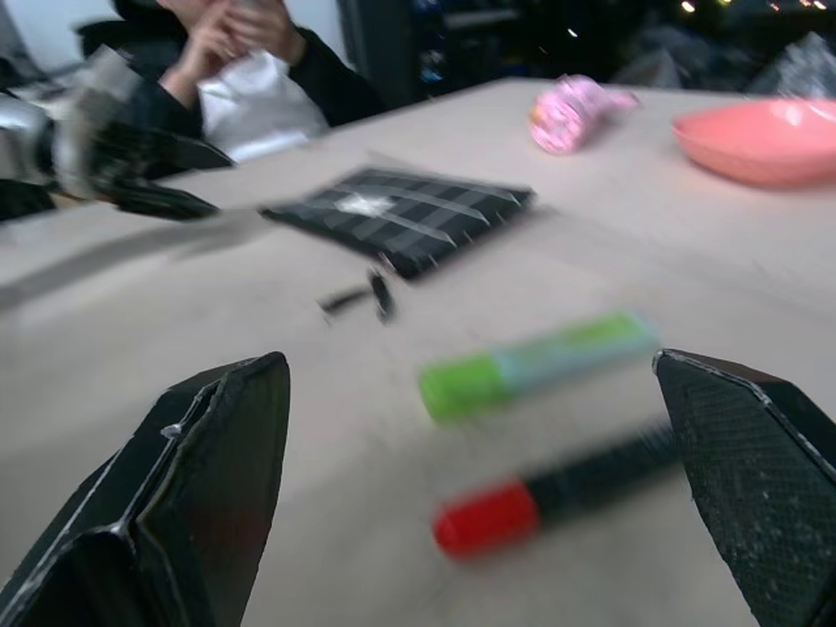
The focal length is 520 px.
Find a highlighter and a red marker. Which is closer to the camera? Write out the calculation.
Highlighter: at (529, 365), depth ≈ 23.1 cm
Red marker: at (547, 498), depth ≈ 17.4 cm
Comparison: 17.4 < 23.1
Closer: red marker
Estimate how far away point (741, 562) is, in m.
0.075
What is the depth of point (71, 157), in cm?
37.0
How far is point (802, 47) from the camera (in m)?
0.753
